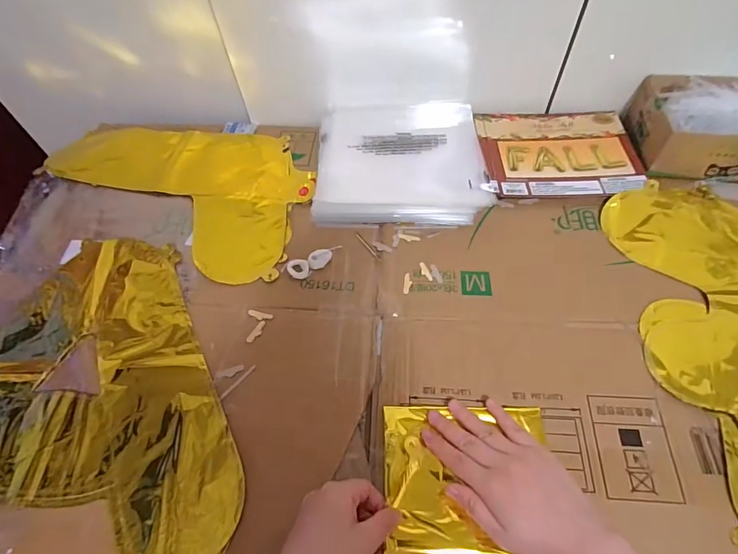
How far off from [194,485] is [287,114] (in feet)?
1.775

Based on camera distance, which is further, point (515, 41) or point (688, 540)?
point (515, 41)

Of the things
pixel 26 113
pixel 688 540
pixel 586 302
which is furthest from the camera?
pixel 26 113

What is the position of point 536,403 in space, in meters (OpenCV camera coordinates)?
(0.164, 0.124, 0.412)

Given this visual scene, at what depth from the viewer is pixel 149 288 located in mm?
493

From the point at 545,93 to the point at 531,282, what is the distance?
319 millimetres

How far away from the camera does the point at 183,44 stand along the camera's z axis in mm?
590

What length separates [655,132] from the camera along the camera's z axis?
0.553 meters

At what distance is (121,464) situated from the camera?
39.3 cm

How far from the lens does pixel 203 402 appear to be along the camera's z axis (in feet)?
1.374

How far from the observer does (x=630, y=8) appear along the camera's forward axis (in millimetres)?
513

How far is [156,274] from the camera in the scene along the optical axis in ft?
1.655

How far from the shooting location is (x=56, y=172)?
621 mm

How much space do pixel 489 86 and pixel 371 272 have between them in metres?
0.358

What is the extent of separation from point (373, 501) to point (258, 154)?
1.604 feet

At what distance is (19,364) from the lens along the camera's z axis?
453 millimetres

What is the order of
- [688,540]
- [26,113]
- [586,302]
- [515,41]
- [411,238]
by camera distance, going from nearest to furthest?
[688,540] < [586,302] < [411,238] < [515,41] < [26,113]

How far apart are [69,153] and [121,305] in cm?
34.2

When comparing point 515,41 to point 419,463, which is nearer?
point 419,463

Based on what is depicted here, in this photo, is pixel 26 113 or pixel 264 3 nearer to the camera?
pixel 264 3

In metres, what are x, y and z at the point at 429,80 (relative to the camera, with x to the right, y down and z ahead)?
(0.092, -0.298, 0.640)

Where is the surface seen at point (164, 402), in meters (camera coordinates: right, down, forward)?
(-0.206, 0.126, 0.423)

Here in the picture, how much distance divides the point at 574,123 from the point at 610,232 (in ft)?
0.642
